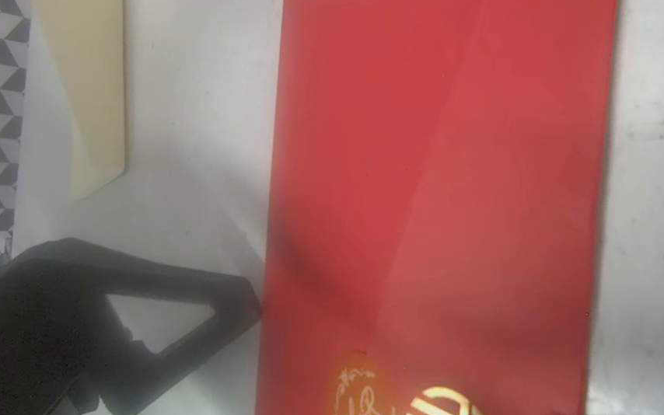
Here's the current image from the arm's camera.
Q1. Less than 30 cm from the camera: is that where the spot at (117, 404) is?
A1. yes

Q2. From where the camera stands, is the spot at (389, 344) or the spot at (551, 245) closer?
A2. the spot at (551, 245)

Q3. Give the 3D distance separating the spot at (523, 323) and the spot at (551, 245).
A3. 1.6 cm

